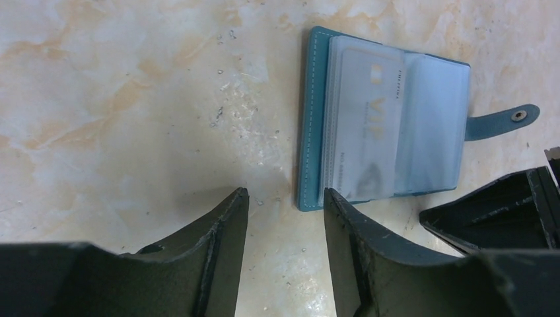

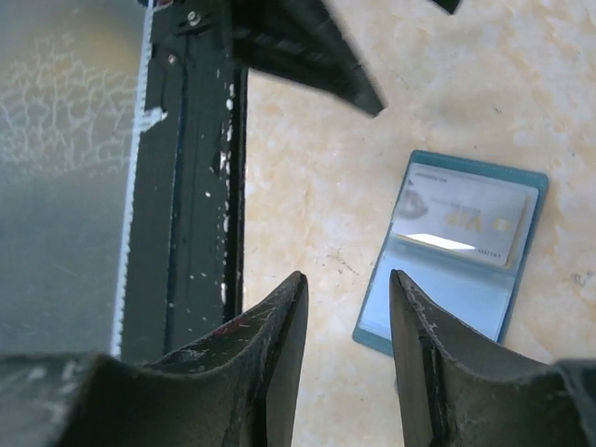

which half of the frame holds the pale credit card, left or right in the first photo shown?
right
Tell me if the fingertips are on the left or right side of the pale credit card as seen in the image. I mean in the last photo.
left
